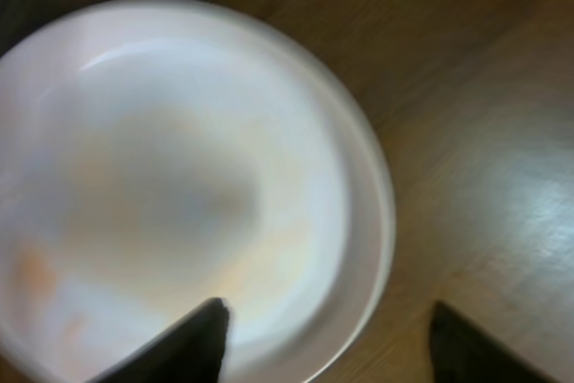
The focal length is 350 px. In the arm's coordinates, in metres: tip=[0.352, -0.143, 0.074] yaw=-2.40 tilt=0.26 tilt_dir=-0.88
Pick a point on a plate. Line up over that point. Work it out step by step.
Plate: pixel (190, 181)
Where the gripper would land: (324, 233)
Offset right in the picture ≈ -0.063 m
Offset up in the picture ≈ 0.027 m
Picture right, in the arm's axes = (cos(yaw), sin(yaw)) = (cos(-2.40), sin(-2.40)) = (-0.737, -0.675)
Picture up, in the arm's axes = (-sin(yaw), cos(yaw)) = (0.675, -0.737)
Move = offset right × picture right + offset up × picture up = -0.063 × (-0.737, -0.675) + 0.027 × (0.675, -0.737) = (0.065, 0.023) m
Goal = tip + move = (0.352, -0.143) + (0.065, 0.023) = (0.417, -0.120) m
Distance to move = √(0.065² + 0.023²) = 0.069 m
Lined up already (within 0.02 m)? 0.069 ≥ 0.02, so no
